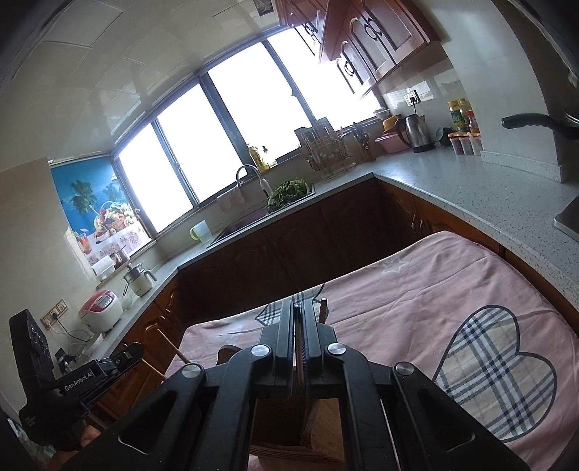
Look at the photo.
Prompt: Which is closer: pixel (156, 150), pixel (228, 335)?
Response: pixel (228, 335)

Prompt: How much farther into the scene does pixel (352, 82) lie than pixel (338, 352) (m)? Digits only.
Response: 1.17

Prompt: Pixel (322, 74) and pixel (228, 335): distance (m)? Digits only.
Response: 2.02

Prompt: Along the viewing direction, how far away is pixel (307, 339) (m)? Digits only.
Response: 0.09

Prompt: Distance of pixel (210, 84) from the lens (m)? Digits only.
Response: 1.53

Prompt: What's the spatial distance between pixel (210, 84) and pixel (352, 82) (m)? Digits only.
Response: 1.26

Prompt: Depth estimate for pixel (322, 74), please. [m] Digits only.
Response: 1.48

